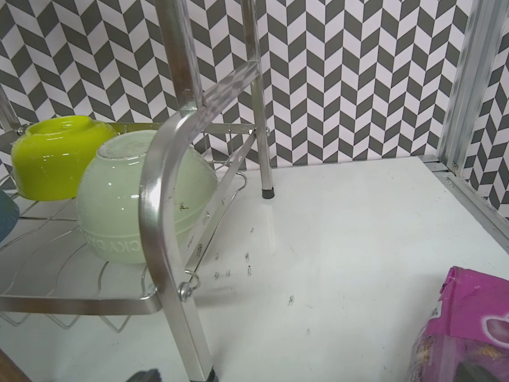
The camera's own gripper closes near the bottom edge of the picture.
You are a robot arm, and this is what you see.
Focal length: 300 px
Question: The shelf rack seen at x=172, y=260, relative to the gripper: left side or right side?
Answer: left

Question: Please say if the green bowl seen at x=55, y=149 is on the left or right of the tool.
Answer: left

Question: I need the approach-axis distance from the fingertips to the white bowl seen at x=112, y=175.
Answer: 13.1 centimetres

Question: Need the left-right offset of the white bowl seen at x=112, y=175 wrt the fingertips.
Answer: left: 12.2 centimetres

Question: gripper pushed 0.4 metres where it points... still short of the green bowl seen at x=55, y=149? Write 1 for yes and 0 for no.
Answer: 0

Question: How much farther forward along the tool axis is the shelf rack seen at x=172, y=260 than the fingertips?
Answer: 5.8 centimetres

